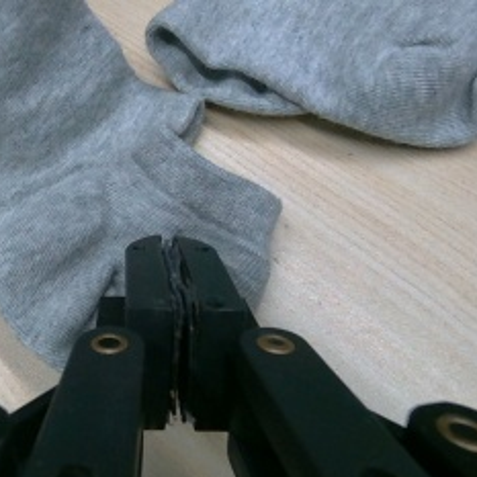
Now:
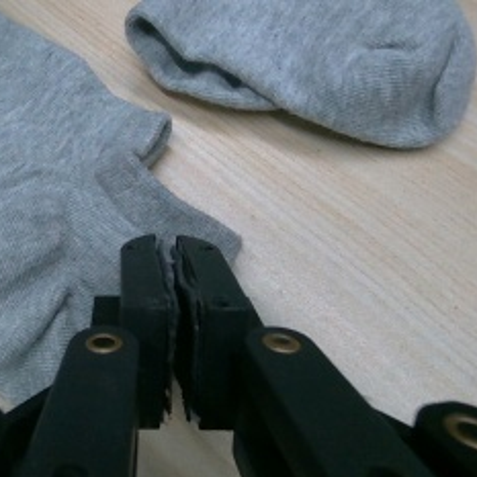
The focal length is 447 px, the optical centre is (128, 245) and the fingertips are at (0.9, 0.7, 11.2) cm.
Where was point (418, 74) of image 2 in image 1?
[455, 71]
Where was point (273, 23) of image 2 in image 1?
[297, 25]
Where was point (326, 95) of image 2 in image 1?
[357, 97]
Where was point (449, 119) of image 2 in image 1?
out of view
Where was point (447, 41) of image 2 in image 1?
out of view
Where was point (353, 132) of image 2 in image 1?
[387, 133]
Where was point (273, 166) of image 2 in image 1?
[304, 173]
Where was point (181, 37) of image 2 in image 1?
[203, 45]
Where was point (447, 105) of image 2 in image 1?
out of view
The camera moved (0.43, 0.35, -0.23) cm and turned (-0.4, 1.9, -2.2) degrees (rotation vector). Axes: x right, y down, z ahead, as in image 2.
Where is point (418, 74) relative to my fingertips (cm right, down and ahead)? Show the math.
Match in image 1: (455, 71)
Lens distortion: small
Without the rotation = (455, 71) rotated by (0.4, -1.9, 2.2) degrees = (440, 84)
Disparity in x = 440 - 418 = 22 px
Pixels from centre = 440 - 128 = 312 px
Depth = (focal length * move right - pixels from centre * move ahead) / disparity = (447 * 0.43 - 312 * (-0.23)) / 22 = (192.21 - (-71.76)) / 22 = 263.97 / 22 = 12.0 cm
Right of the camera = (x - centre x) * depth / focal length = (418 - 128) * 12.0 / 447 = 7.8 cm
Down from the camera = (y - centre y) * depth / focal length = (74 - 245) * 12.0 / 447 = -4.6 cm
From the fingertips = (right, down, depth) - fingertips = (7.8, -4.6, 12.0) - (0.9, 0.7, 11.2) = (6.9, -5.3, 0.8) cm
Is that point where the fingertips would close? no
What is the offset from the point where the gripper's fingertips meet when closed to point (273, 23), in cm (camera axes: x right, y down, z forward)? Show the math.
Match in image 1: (297, 25)
Lens distortion: small
Without the rotation = (297, 25) rotated by (0.4, -1.9, 2.2) degrees = (289, 30)
Disparity in x = 289 - 273 = 16 px
Pixels from centre = 289 - 128 = 161 px
Depth = (focal length * move right - pixels from centre * move ahead) / disparity = (447 * 0.43 - 161 * (-0.23)) / 16 = (192.21 - (-37.03)) / 16 = 229.24 / 16 = 14.3 cm
Right of the camera = (x - centre x) * depth / focal length = (273 - 128) * 14.3 / 447 = 4.6 cm
Down from the camera = (y - centre y) * depth / focal length = (23 - 245) * 14.3 / 447 = -7.1 cm
From the fingertips = (right, down, depth) - fingertips = (4.6, -7.1, 14.3) - (0.9, 0.7, 11.2) = (3.7, -7.8, 3.1) cm
Is that point where the fingertips would close? no
